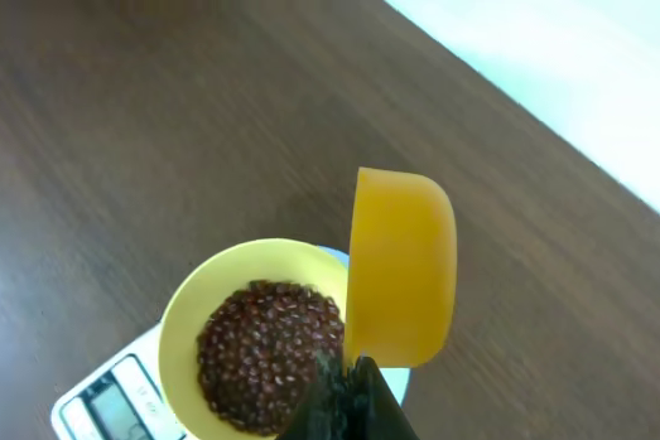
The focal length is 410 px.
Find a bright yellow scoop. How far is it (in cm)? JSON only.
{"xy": [400, 296], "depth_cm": 10.6}
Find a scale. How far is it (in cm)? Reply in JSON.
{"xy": [111, 415], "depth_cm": 25.7}
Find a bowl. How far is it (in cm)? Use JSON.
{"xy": [276, 259], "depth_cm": 26.1}
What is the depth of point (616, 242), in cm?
36.9
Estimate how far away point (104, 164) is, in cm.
36.4
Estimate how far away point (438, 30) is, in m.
0.465
